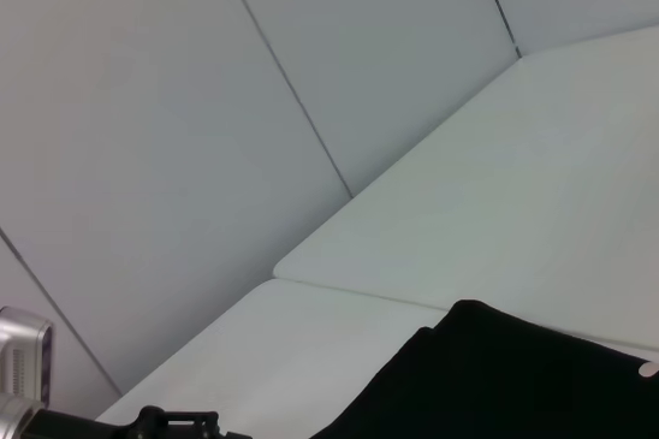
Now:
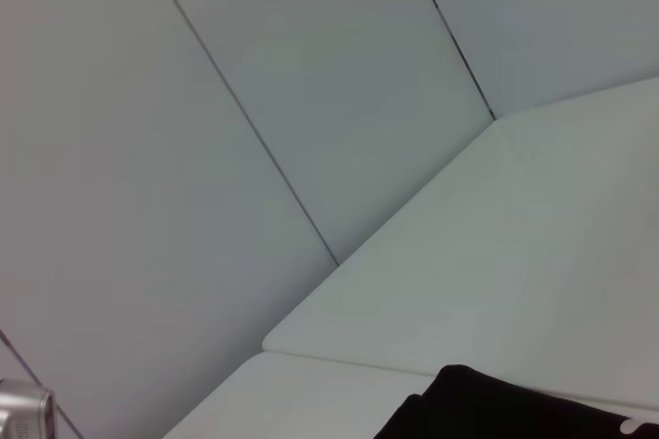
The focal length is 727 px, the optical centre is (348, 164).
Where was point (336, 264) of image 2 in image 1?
[349, 196]
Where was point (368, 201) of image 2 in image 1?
[385, 135]
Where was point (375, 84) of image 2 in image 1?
[399, 14]
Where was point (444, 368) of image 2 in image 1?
[457, 303]
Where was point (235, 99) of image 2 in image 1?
[253, 22]
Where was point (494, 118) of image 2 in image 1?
[520, 55]
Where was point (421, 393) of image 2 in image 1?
[433, 327]
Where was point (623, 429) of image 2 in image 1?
[642, 372]
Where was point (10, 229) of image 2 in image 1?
[22, 143]
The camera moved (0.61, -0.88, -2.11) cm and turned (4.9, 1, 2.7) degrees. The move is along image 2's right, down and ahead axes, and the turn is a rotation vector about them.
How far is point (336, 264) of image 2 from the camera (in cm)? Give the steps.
Same point in image 1: (349, 196)
Lens distortion: small
Without the rotation = (349, 196) rotated by (-4.9, -1, -2.7) degrees = (339, 259)
Shift in y = 259 − 264 = -5 px, too small to triangulate
Depth by eye ≈ 103.5 cm
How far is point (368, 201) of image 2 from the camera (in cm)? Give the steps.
Same point in image 1: (385, 135)
Lens distortion: small
Without the rotation = (385, 135) rotated by (-4.9, -1, -2.7) degrees = (372, 196)
Shift in y = 196 − 201 = -5 px, too small to triangulate
Depth by eye ≈ 107.0 cm
